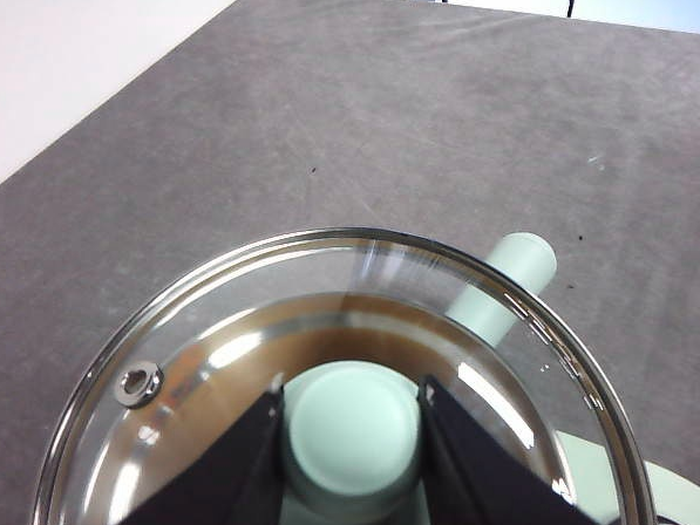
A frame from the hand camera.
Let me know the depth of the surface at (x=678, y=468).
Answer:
30.1 centimeters
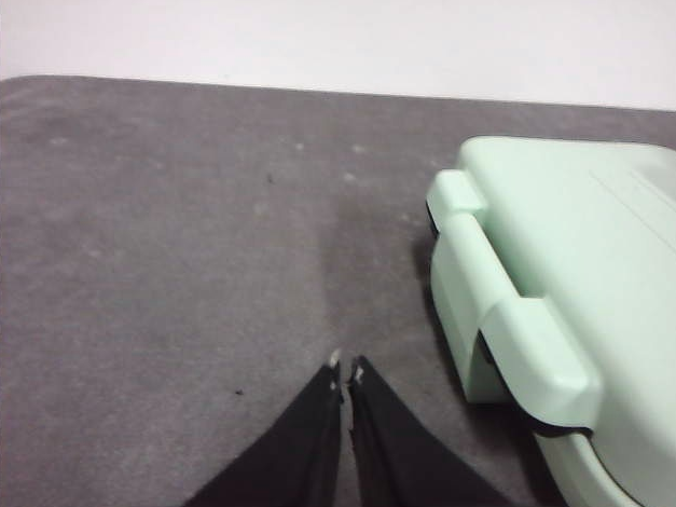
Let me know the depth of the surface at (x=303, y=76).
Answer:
66.7 centimeters
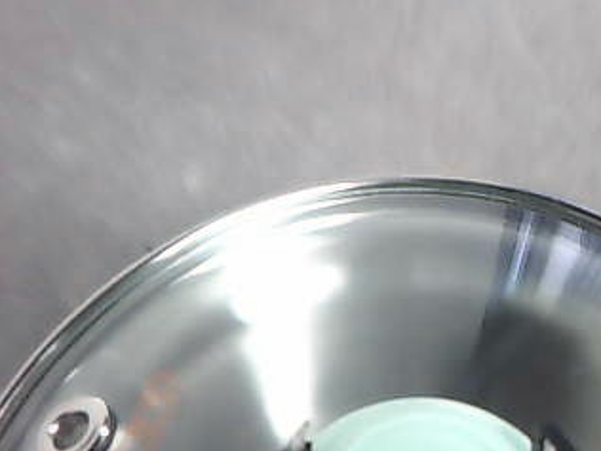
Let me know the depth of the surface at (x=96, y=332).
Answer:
16.8 centimeters
